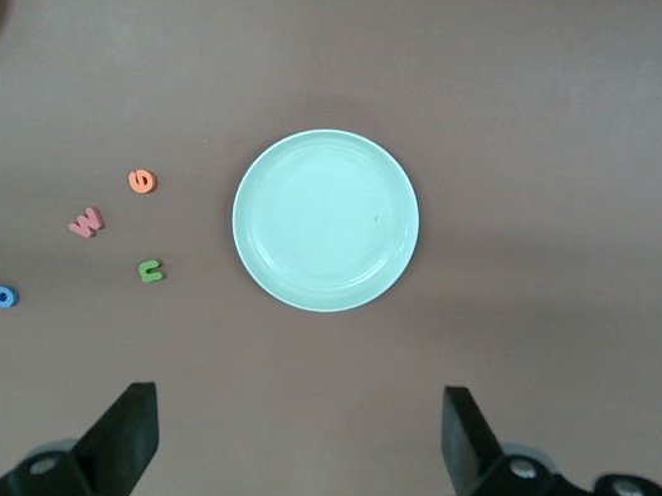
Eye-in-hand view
the plate @ (326, 220) width estimate	0.198 metres
